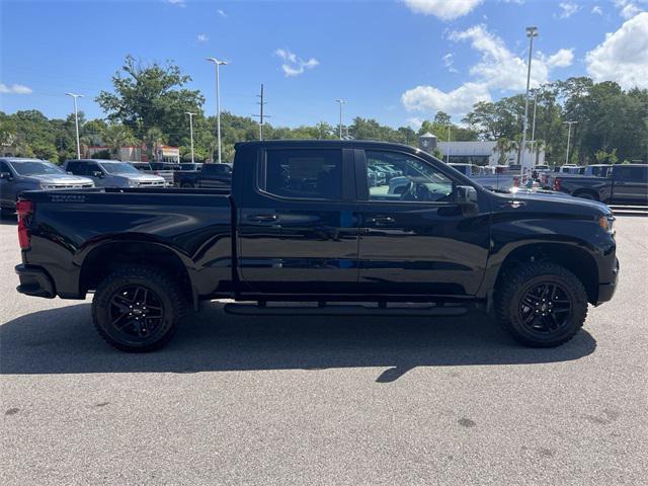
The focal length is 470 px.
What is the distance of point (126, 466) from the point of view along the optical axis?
2.72 meters

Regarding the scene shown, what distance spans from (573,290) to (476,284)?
0.88 m

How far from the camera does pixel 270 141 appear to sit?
14.3ft

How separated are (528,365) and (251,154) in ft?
10.1

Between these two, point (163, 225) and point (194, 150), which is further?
point (194, 150)

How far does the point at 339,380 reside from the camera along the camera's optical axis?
3.79 m

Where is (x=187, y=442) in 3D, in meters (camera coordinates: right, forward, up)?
(-0.85, 2.95, -1.25)

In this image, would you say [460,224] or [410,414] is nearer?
[410,414]

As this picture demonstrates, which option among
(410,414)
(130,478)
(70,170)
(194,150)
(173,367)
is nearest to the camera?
(130,478)

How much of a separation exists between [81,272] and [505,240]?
12.7 feet

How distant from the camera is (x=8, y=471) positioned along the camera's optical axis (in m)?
2.65

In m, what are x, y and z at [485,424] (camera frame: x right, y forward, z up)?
(1.07, 3.13, -1.21)

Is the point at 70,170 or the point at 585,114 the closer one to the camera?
the point at 70,170

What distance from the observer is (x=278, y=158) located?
433 cm

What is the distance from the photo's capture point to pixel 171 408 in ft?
11.0

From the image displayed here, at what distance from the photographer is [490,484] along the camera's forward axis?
2.55 metres

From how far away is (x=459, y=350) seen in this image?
4.39m

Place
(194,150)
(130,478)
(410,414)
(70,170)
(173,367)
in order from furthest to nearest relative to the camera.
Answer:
(194,150), (70,170), (173,367), (410,414), (130,478)

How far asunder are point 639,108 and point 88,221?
7988 centimetres

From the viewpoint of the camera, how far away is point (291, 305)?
4527mm

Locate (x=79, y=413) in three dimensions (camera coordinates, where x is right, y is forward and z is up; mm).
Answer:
(-1705, 3287, -1190)

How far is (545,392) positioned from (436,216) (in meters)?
1.65

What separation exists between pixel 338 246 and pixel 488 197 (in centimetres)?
142
